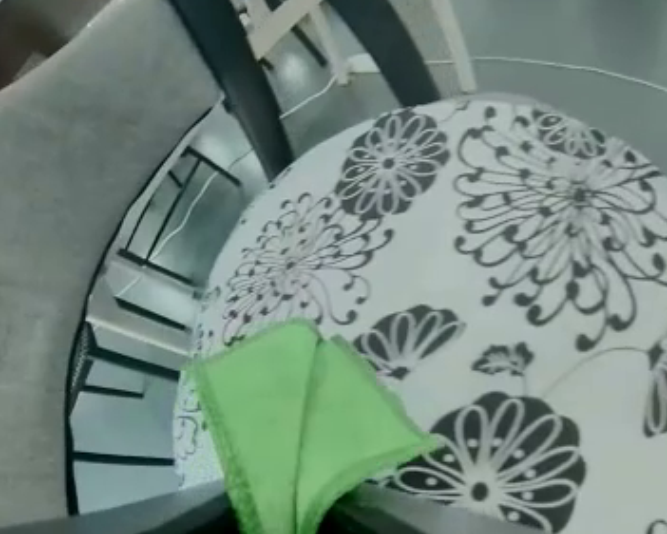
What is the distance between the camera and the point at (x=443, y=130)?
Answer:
Around 201mm.
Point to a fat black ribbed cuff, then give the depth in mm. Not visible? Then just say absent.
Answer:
absent
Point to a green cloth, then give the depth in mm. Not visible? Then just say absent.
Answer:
(x=297, y=441), 88mm
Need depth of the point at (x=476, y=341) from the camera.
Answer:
Around 144mm.
